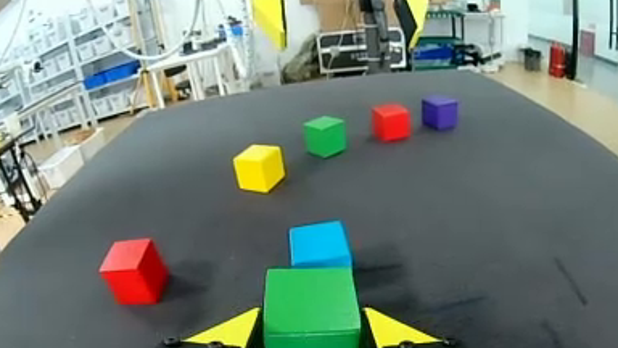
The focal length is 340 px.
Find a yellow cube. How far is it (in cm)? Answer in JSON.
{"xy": [258, 165], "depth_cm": 27.7}
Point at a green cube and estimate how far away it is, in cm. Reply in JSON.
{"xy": [311, 313], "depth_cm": 9.9}
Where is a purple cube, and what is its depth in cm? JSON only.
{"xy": [436, 108], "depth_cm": 35.1}
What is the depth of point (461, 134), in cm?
34.7
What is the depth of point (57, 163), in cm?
226.6
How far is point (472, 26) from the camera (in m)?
3.831
